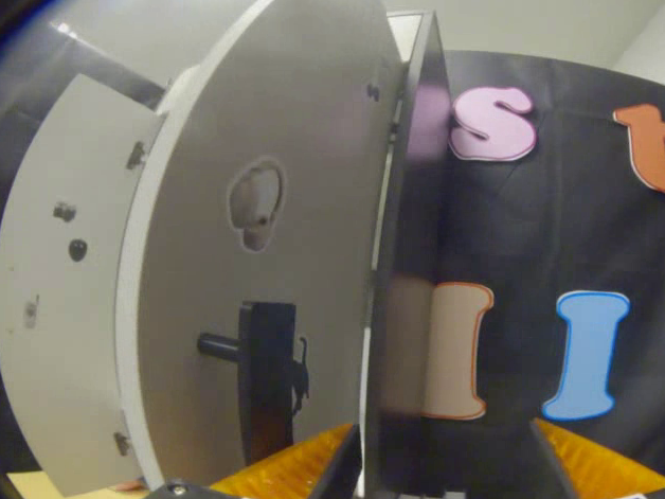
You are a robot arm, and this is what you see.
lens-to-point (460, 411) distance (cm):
56.9
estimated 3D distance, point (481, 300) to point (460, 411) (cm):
26.5
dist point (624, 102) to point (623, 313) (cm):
58.8
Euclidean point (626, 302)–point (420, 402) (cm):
47.1
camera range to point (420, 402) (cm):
54.8
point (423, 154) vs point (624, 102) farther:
point (624, 102)
